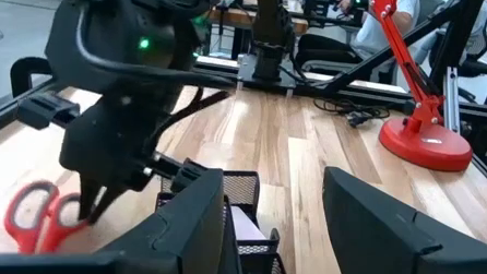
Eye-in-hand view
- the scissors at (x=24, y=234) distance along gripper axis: 18 centimetres.
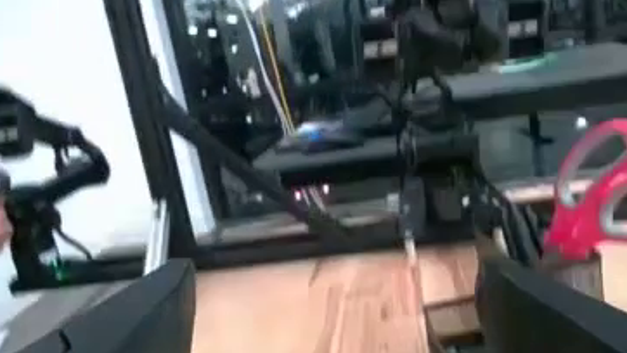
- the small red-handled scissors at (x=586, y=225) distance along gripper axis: 25 centimetres.
